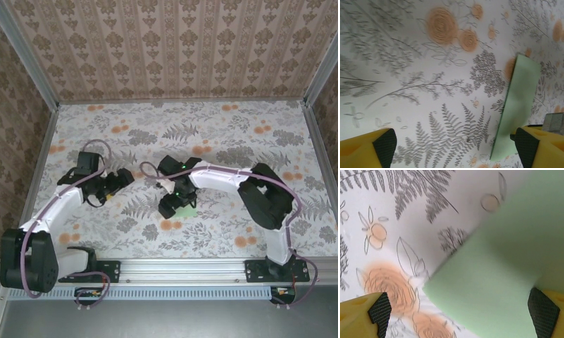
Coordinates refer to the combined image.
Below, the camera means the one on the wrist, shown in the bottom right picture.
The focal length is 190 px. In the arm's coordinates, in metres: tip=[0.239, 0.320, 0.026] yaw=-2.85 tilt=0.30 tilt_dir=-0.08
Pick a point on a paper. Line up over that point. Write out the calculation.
Paper: pixel (535, 232)
Spot straight below the gripper: (467, 283)
Gap right in the picture ≈ 0.032 m
Gap up in the picture ≈ 0.033 m
Picture right, in the arm's axes = (cos(yaw), sin(yaw)) = (cos(-2.85), sin(-2.85)) = (-0.958, -0.287)
Picture up, in the arm's axes = (-sin(yaw), cos(yaw)) = (0.287, -0.958)
Move = gap right × picture right + gap up × picture up = 0.032 × (-0.958, -0.287) + 0.033 × (0.287, -0.958) = (-0.021, -0.041) m
Target = tip + move = (0.239, 0.320) + (-0.021, -0.041) = (0.218, 0.279) m
Distance to move = √((-0.021)² + (-0.041)²) = 0.046 m
Already lined up (within 0.02 m)? 0.046 ≥ 0.02, so no
